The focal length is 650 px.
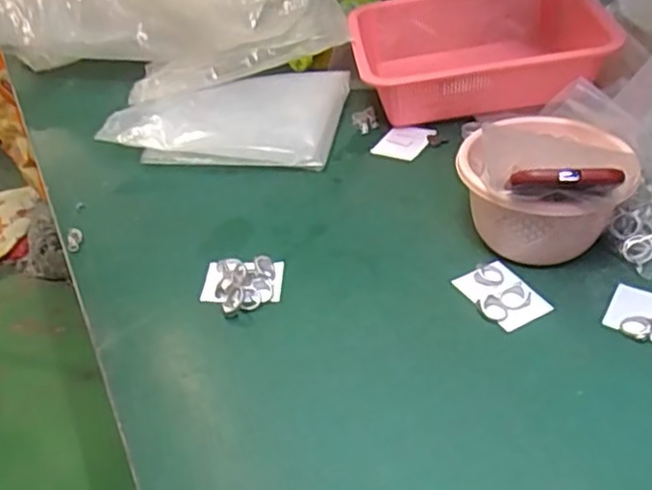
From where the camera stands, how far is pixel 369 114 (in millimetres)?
841

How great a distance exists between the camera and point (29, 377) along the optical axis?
1.489 metres

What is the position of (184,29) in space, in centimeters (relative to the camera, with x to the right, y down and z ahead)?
(-18.7, -28.4, 87.8)

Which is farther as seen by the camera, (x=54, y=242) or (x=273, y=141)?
(x=54, y=242)

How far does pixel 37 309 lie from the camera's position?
1.648m

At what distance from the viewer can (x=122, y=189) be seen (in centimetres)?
74.5

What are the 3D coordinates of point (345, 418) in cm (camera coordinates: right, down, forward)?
(1.5, 12.9, 47.9)

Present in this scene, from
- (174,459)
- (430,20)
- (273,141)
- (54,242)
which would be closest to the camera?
(174,459)

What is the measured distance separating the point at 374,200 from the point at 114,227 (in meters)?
0.273

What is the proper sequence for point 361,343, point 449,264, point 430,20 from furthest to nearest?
point 430,20 > point 449,264 > point 361,343

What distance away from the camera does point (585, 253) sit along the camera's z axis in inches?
23.46

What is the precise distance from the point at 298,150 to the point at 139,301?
255 mm

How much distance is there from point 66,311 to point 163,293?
115.4 centimetres

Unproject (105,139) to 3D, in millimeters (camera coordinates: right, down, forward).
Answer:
(-265, -126, 790)

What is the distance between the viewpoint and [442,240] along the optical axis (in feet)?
2.068

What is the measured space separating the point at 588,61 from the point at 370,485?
0.547 meters

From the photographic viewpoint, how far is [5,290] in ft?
5.681

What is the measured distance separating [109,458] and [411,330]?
93.6 centimetres

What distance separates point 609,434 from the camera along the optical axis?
0.453 metres

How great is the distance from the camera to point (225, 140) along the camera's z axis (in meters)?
0.759

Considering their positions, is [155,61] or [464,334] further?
[155,61]

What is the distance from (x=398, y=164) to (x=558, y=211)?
257 mm

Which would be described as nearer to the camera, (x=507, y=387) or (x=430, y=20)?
(x=507, y=387)
